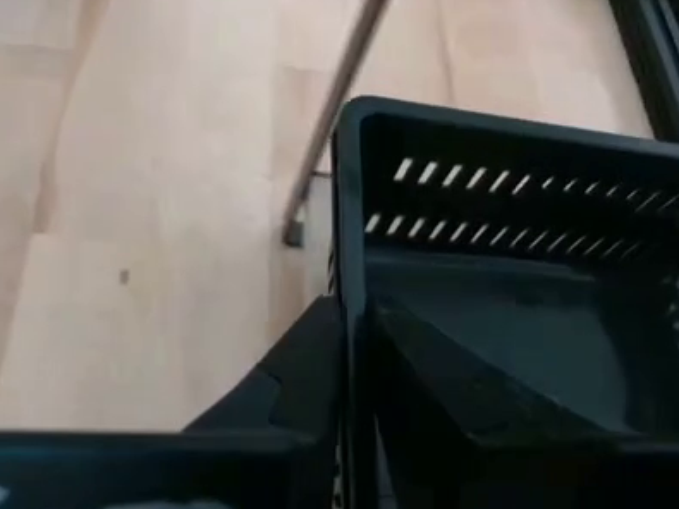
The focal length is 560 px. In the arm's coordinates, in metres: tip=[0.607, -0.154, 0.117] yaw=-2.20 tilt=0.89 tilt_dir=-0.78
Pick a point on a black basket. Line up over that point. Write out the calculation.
Black basket: pixel (554, 288)
Going straight down, the gripper lands at: (274, 415)
Gap right in the picture ≈ 0.086 m
Gap up in the picture ≈ 0.034 m
Picture right, in the arm's axes = (cos(yaw), sin(yaw)) = (cos(-2.20), sin(-2.20)) = (-0.589, -0.808)
Picture up, in the arm's axes = (-sin(yaw), cos(yaw)) = (0.808, -0.589)
Move = gap right × picture right + gap up × picture up = 0.086 × (-0.589, -0.808) + 0.034 × (0.808, -0.589) = (-0.023, -0.090) m
New position = tip + move = (0.607, -0.154) + (-0.023, -0.090) = (0.584, -0.244) m
Length of the move = √((-0.023)² + (-0.090)²) = 0.093 m
Lined up before moving (within 0.02 m)? 0.093 ≥ 0.02, so no
